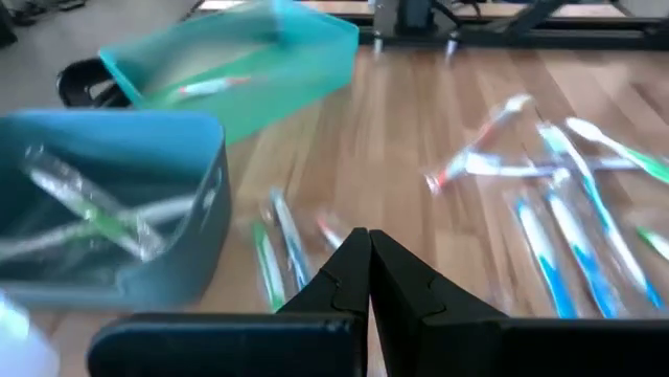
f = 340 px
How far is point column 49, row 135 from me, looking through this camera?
Approx. 284 mm
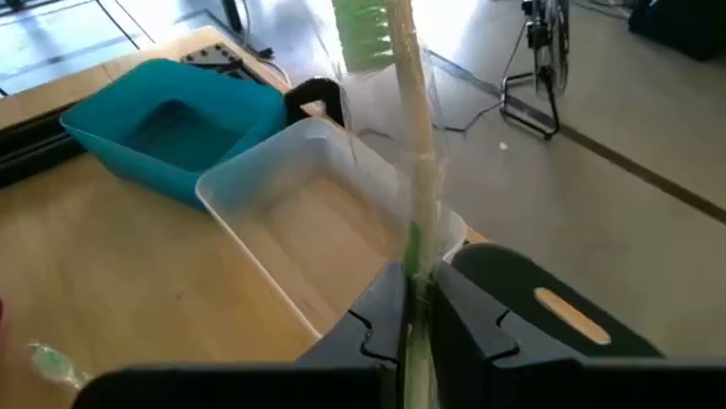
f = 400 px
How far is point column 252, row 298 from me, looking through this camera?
Approx. 324 mm
